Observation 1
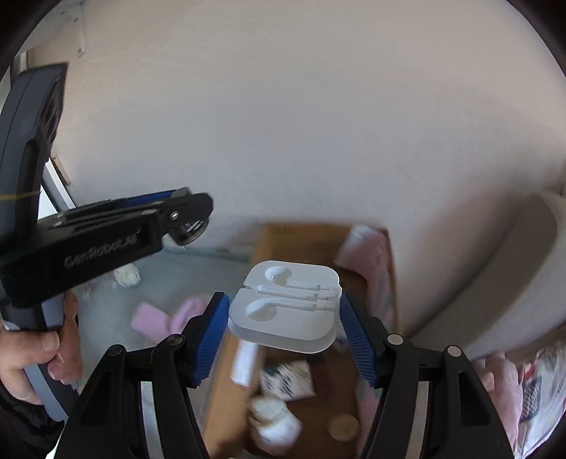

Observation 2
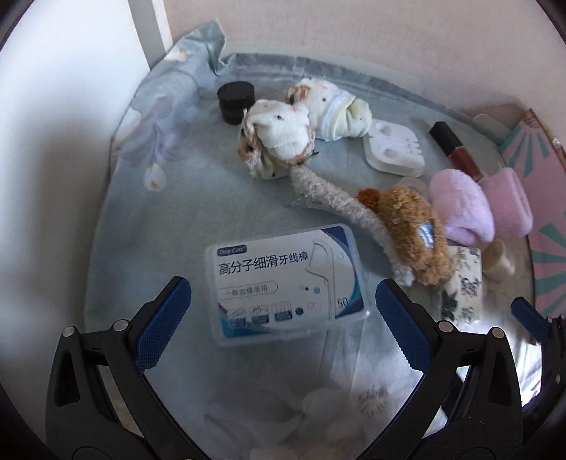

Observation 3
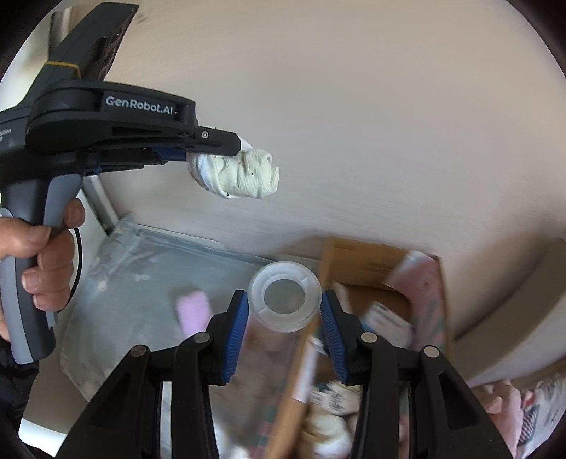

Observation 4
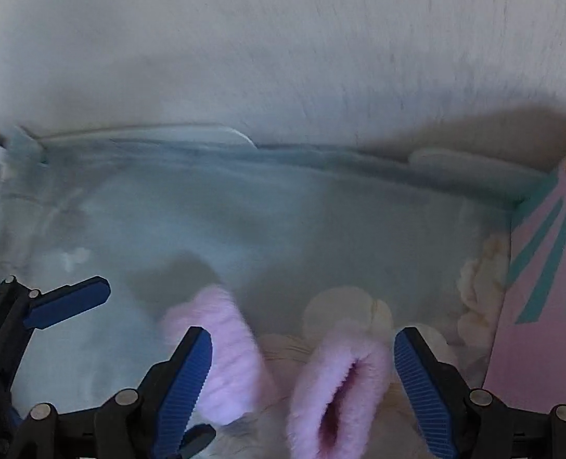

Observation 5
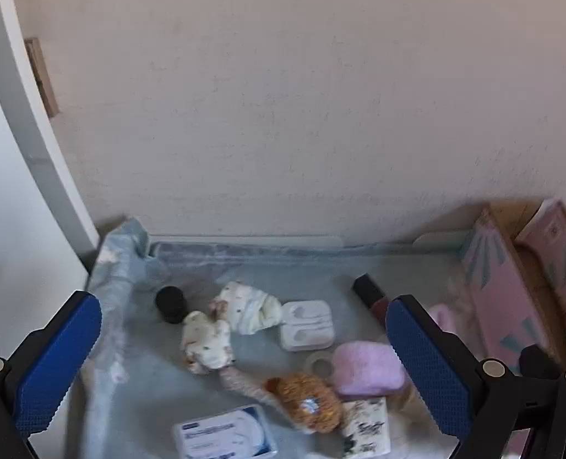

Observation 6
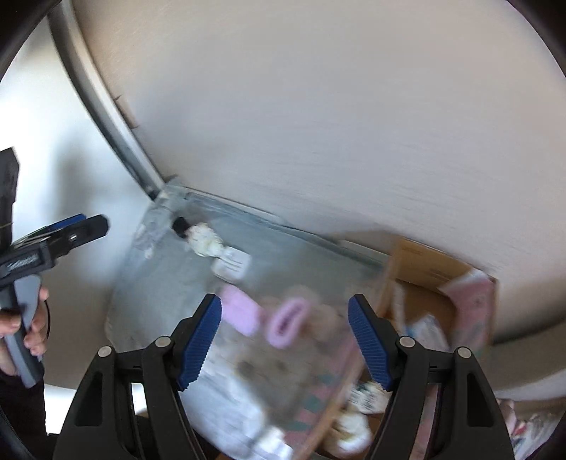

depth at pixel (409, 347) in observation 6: 7cm
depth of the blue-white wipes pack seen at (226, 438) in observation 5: 29cm
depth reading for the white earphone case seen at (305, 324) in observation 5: 38cm
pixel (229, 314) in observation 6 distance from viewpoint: 31cm
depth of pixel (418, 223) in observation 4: 25cm
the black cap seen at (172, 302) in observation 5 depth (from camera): 38cm
